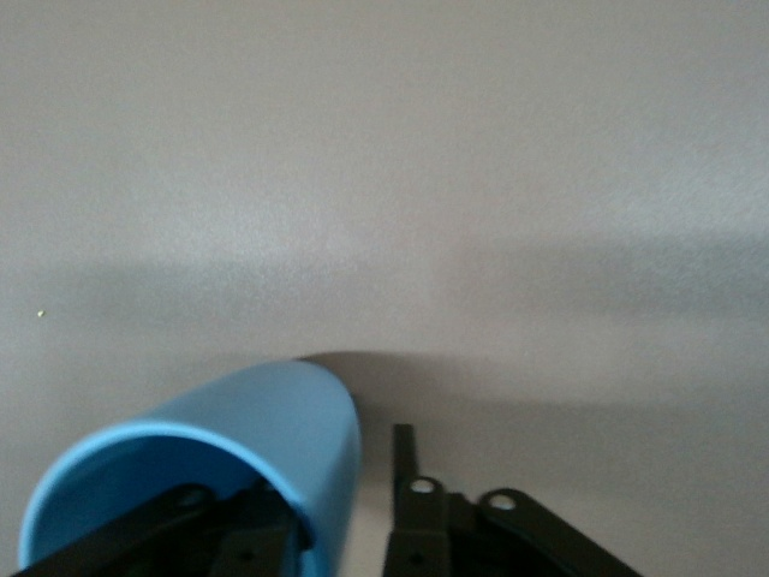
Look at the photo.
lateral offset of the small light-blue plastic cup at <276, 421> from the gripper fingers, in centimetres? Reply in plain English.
Taken left-right from the claw, the small light-blue plastic cup at <276, 421> is located 2.1 cm left.

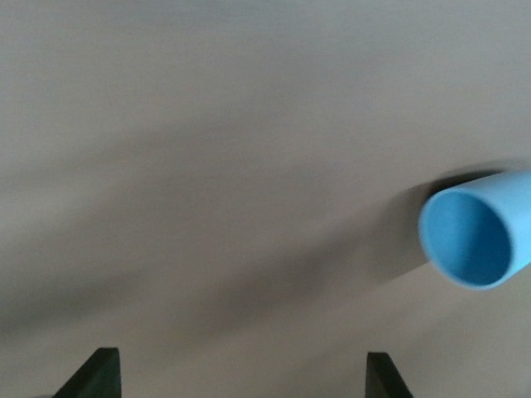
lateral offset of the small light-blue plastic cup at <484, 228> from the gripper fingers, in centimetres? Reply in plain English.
Taken left-right from the claw, the small light-blue plastic cup at <484, 228> is located 17.7 cm right.

